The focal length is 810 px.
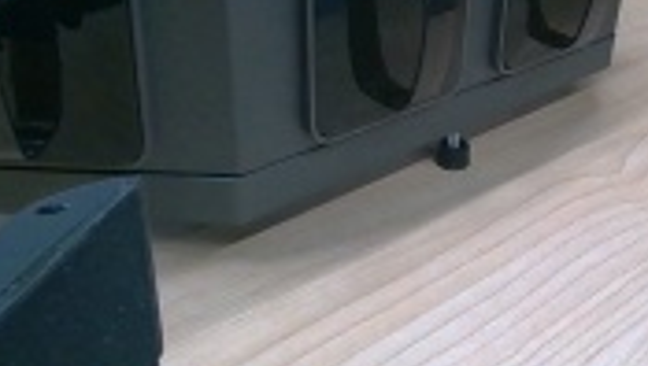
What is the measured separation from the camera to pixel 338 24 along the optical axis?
31.1cm

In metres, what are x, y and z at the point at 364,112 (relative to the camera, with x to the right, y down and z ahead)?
(0.018, -0.030, 0.341)

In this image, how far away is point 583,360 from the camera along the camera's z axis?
11.24 inches

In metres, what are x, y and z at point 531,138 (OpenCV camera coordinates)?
(0.115, -0.025, 0.434)

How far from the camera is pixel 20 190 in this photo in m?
0.33

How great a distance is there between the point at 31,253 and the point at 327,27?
0.786 ft

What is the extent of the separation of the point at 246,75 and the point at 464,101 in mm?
136

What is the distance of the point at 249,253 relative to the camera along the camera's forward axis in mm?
341

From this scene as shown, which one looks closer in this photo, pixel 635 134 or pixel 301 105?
pixel 301 105

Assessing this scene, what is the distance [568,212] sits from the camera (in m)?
0.37

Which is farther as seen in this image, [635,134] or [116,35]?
[635,134]

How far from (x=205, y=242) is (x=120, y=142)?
2.45 inches

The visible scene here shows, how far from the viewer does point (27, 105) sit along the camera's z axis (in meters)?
0.29

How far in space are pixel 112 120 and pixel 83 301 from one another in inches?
8.96

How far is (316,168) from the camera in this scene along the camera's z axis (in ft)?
1.11

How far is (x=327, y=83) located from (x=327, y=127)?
0.065ft

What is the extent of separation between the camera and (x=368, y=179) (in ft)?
1.29

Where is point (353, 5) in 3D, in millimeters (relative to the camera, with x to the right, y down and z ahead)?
(12, -68, 309)

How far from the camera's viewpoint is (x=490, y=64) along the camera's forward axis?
39.1cm

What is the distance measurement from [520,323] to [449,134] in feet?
0.40
